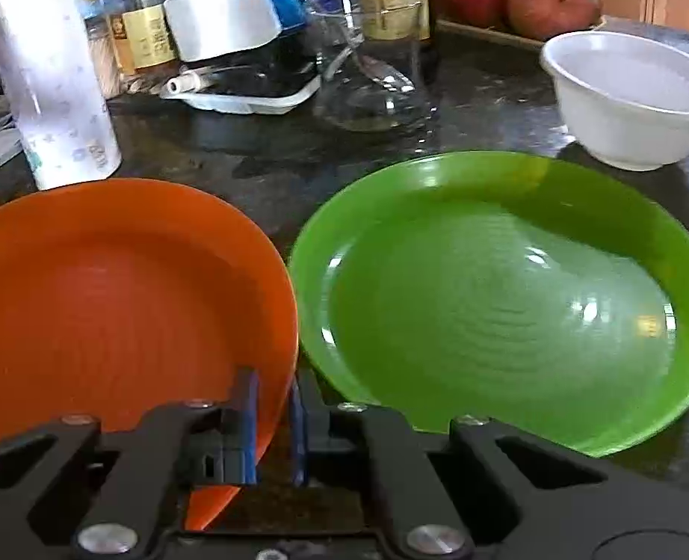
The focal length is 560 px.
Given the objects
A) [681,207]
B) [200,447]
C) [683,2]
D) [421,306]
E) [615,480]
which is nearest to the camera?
[615,480]

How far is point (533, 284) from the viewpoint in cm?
23.7

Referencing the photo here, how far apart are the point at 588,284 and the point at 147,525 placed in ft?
0.725

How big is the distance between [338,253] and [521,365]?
9.5 centimetres

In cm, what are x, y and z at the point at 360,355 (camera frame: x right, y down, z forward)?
(0.6, 2.9, 21.2)

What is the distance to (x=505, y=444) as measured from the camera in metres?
0.083

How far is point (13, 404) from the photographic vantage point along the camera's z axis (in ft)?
0.513

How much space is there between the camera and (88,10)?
0.392 m

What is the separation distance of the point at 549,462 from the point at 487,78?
39.8 centimetres

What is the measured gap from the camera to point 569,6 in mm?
418

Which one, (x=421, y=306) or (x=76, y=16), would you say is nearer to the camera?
(x=421, y=306)

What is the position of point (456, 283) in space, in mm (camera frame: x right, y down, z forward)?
(49, 2, 242)

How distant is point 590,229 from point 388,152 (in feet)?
0.439

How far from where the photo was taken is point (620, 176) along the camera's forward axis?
0.987 ft

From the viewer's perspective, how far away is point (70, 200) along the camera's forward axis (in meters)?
0.197

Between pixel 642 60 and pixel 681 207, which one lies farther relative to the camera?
pixel 642 60

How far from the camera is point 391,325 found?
0.225 metres

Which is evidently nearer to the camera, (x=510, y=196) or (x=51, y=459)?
(x=51, y=459)

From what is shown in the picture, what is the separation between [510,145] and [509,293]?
13.9 centimetres

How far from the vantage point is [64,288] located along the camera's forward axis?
0.187 m

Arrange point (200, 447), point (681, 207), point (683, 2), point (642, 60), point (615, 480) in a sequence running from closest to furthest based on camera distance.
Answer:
point (615, 480) < point (200, 447) < point (681, 207) < point (642, 60) < point (683, 2)

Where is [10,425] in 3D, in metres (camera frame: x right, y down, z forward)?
(-0.104, 0.048, 0.151)

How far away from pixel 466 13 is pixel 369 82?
201 millimetres
